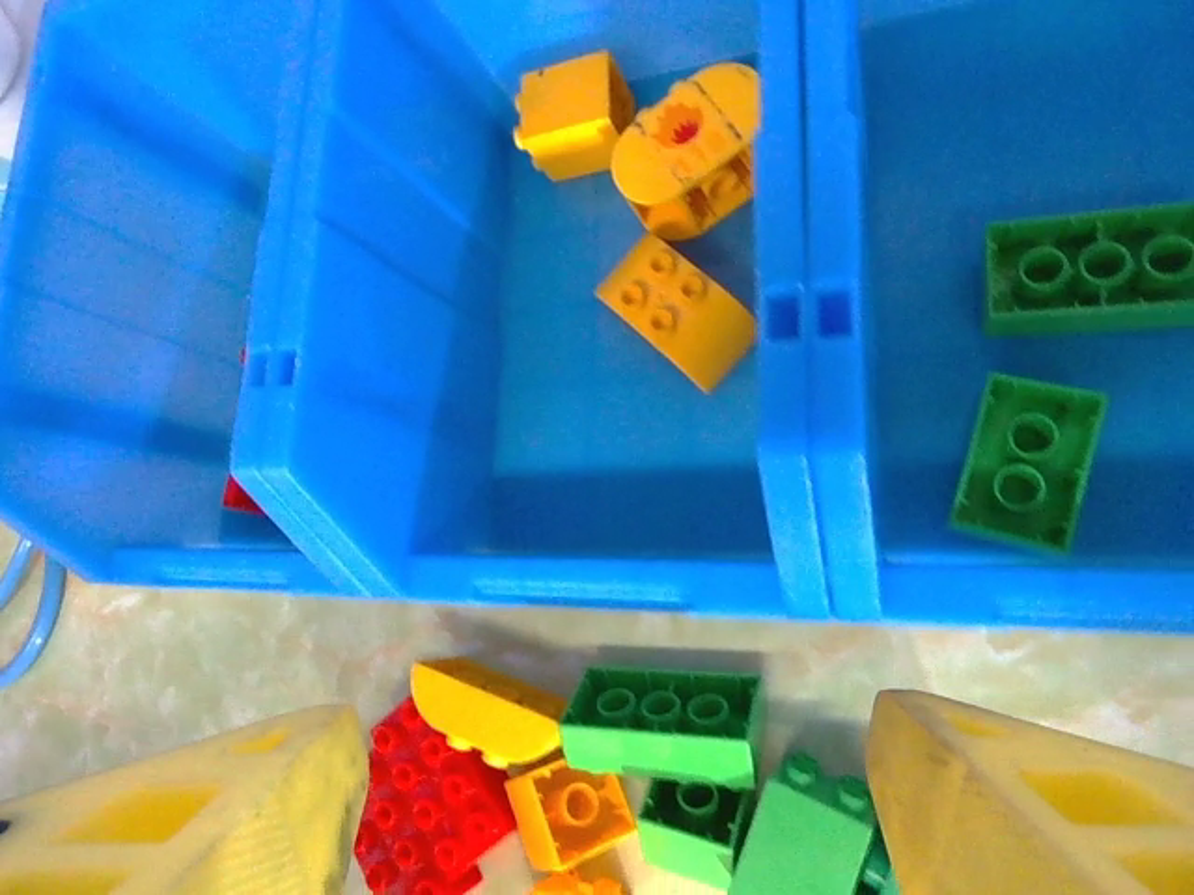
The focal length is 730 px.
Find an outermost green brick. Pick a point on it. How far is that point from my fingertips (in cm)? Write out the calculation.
Where the fingertips would meet: pixel (615, 733), depth ≈ 9.3 cm
Outermost green brick: pixel (1021, 489), depth ≈ 21.4 cm
Ahead = object depth − fingertip depth = 21.4 − 9.3 = 12.1 cm
Right of the fingertips ≈ 12.3 cm
Down from the fingertips ≈ -2.4 cm
Straight-line distance = √(ahead² + right² + down²) = √(12.1² + 12.3² + (-2.4)²) = 17.4 cm
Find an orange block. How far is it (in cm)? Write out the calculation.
Pixel: (573, 815)
Edge pixels: (521, 833), (622, 789)
Span in pixels = √((622 − 521)² + (833 − 789)²) = 110 px
Physical span ≈ 3.8 cm
Distance = focal length × physical span / span in pixels = 730 × 3.8 / 110 = 25.2 cm
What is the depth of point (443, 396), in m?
0.274
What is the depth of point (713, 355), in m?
0.265
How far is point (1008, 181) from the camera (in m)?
0.250
